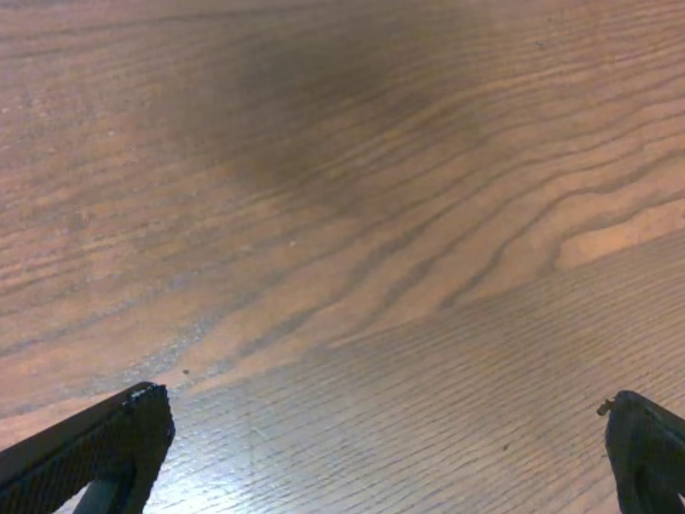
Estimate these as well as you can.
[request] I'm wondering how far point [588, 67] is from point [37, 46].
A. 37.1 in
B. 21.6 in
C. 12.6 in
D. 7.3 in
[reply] C
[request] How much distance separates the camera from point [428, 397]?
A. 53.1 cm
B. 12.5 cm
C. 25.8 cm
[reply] C
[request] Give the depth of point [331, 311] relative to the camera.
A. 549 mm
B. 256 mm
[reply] B
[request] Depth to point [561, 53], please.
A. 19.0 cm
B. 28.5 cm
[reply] B
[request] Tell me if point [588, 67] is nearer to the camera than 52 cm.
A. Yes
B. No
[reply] A
